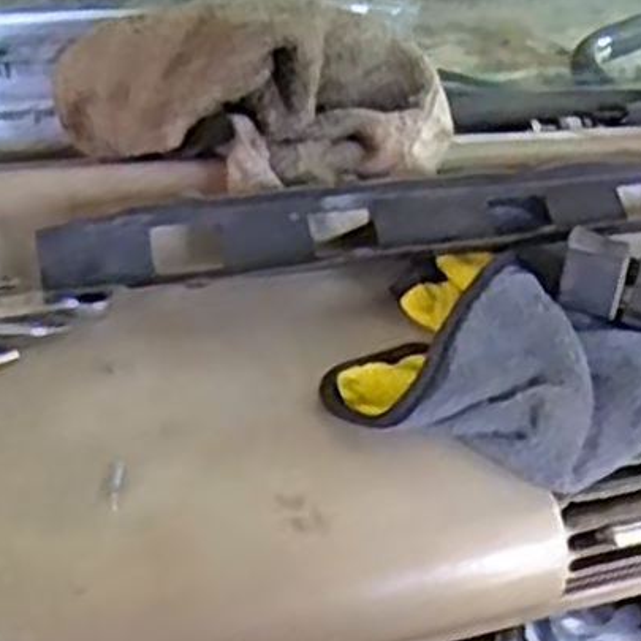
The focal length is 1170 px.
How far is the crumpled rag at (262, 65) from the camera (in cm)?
52.1
